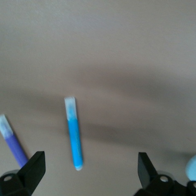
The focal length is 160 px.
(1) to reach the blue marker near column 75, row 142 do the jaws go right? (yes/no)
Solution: No.
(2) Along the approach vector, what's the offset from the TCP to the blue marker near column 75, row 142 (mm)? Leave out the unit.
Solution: 98
